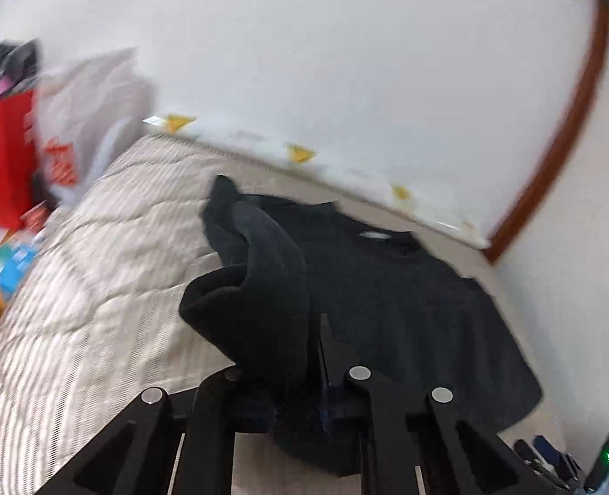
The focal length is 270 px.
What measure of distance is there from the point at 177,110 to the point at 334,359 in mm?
539

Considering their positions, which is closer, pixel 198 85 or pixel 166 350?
pixel 166 350

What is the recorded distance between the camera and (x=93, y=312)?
17.4cm

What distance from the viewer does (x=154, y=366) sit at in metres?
0.171

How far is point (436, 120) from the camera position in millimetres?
502

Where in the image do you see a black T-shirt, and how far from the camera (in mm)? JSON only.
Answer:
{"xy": [386, 298], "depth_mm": 318}

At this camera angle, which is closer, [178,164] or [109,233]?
[109,233]

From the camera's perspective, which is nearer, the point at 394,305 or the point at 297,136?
the point at 394,305

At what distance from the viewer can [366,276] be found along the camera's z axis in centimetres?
33.4

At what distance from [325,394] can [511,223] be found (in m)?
0.907

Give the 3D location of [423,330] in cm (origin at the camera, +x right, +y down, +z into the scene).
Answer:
(14.8, 10.2, 30.0)

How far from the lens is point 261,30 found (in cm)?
37.0

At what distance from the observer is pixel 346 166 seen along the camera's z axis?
0.539 metres

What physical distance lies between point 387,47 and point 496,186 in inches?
19.25

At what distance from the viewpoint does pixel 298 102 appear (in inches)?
18.41

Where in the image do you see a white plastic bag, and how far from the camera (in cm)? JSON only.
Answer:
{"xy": [92, 122], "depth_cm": 32.6}

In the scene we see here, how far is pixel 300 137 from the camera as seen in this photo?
512mm

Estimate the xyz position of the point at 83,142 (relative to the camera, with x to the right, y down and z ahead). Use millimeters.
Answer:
(-388, -190, 332)

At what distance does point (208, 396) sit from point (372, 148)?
0.565m

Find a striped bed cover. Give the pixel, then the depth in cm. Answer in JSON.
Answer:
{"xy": [80, 298], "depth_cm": 17.5}
